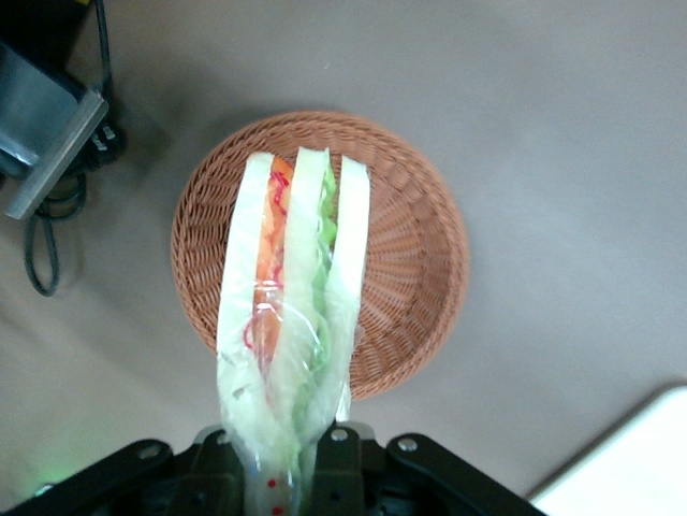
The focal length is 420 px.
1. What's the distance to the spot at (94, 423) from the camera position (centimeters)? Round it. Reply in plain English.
The distance between the lens and the spot at (94, 423) is 56 cm.
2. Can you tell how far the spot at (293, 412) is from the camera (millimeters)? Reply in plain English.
The camera is separated from the spot at (293, 412) by 118 mm.
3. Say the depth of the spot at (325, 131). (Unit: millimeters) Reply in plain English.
Relative to the camera, the spot at (325, 131) sits at a depth of 382 mm.
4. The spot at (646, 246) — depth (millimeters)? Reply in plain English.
The spot at (646, 246) appears at a camera distance of 419 mm.
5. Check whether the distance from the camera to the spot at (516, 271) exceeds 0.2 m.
yep
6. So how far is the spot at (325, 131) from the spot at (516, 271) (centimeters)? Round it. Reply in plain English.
Going straight from the spot at (325, 131) to the spot at (516, 271) covers 24 cm.
